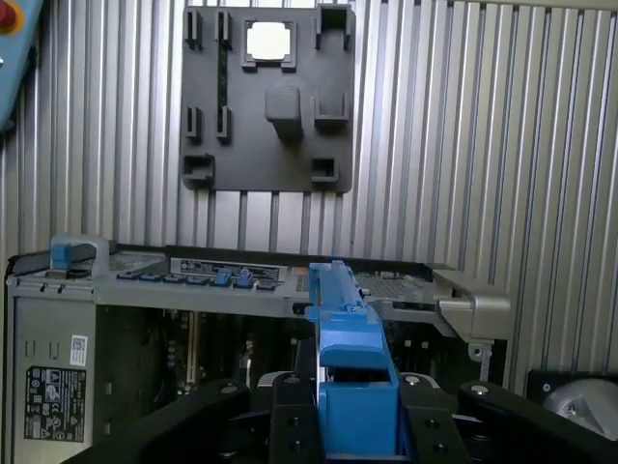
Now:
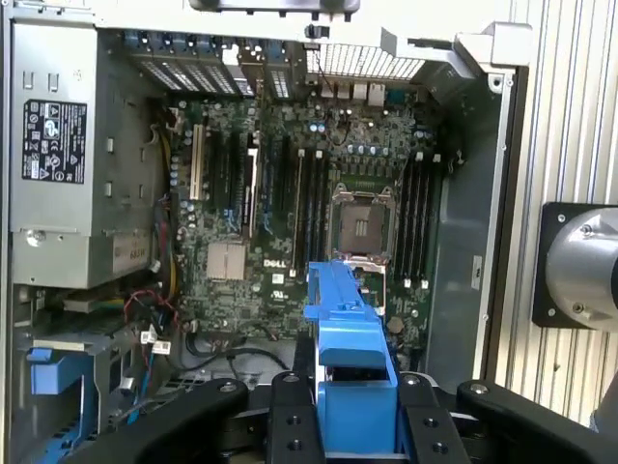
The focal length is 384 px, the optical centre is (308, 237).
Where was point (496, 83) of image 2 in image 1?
[476, 352]
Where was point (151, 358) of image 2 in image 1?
out of view
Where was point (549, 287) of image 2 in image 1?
hidden
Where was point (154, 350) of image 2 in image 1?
out of view
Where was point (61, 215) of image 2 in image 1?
out of view
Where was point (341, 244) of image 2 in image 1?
hidden
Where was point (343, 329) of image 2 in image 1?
moved
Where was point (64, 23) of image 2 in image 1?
[64, 300]
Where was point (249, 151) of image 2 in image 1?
[243, 359]
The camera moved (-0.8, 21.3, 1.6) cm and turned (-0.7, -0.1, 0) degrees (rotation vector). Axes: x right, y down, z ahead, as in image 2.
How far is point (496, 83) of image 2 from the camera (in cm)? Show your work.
Match in image 1: (476, 352)
Lens distortion: small
With the camera's turn undone = (476, 352) rotated by (0.7, 0.1, 0) degrees = (476, 347)
Disparity in y = 347 − 83 = 264 px
Pixels from centre = 347 − 237 = 110 px
Depth = (focal length × move down − pixels from centre × move ahead) / disparity = (384 × 21.3 − 110 × 1.6) / 264 = (8179.2 − 176) / 264 = 8003.2 / 264 = 30.3 cm
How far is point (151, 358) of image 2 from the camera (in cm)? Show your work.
Match in image 1: out of view, so can't triangulate
Estimated depth ≈ 41.1 cm
